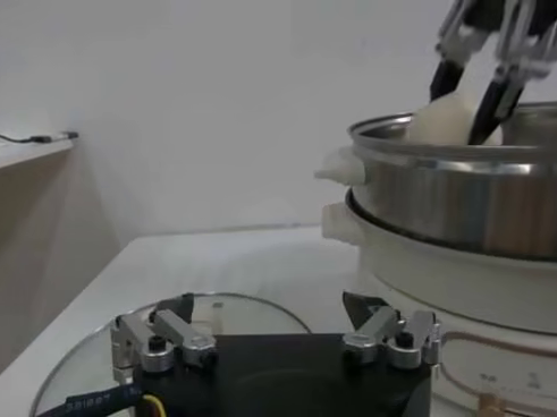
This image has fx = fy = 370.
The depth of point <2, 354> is 85.1 centimeters.
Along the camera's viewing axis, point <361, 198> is 36.2 centimeters out.
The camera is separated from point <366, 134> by 43.2 centimeters.
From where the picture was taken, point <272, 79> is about 65.9 centimeters away.
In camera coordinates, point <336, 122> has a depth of 68.1 centimeters.
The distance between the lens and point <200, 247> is 67.7 centimeters.
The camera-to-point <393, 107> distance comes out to 67.0 centimeters.
